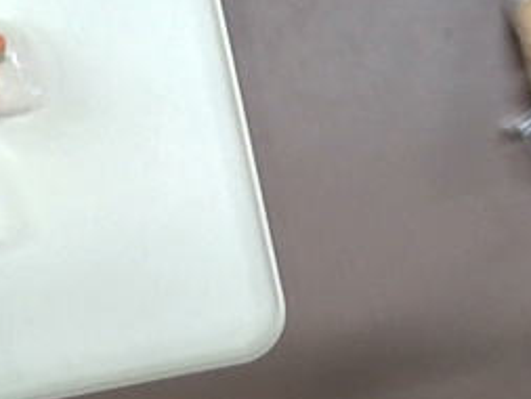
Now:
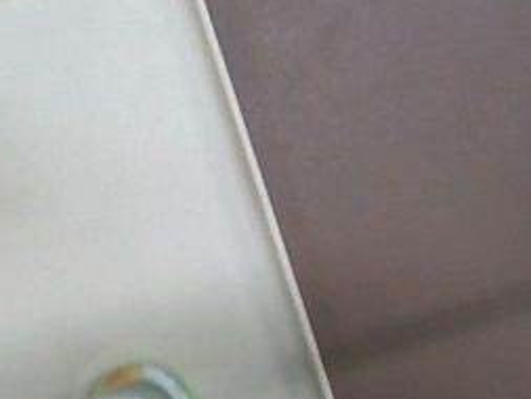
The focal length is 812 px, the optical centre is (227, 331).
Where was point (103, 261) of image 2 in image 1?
[131, 153]
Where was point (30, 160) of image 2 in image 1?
[90, 79]
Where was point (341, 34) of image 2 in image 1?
[309, 14]
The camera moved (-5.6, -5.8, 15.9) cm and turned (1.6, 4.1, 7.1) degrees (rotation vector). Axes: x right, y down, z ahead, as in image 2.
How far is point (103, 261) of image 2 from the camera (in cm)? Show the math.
Match in image 1: (131, 153)
Lens distortion: small
Without the rotation = (131, 153) rotated by (-1.6, -4.1, -7.1) degrees = (52, 191)
Shift in y = 191 − 261 = -70 px
Pixels from centre = 191 − 331 = -140 px
Depth = (focal length × move down − pixels from centre × move ahead) ÷ shift = (812 × (-5.8) − (-140) × 15.9) ÷ (-70) = (-4709.6 − (-2226)) ÷ (-70) = -2483.6 ÷ (-70) = 35.5 cm
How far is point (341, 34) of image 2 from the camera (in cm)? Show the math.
Match in image 1: (309, 14)
Lens distortion: small
Without the rotation = (309, 14) rotated by (-1.6, -4.1, -7.1) degrees = (212, 37)
Shift in x = 212 − 341 = -129 px
Pixels from centre = 212 − 227 = -15 px
Depth = (focal length × move right − pixels from centre × move ahead) ÷ shift = (812 × (-5.6) − (-15) × 15.9) ÷ (-129) = (-4547.2 − (-238.5)) ÷ (-129) = -4308.7 ÷ (-129) = 33.4 cm
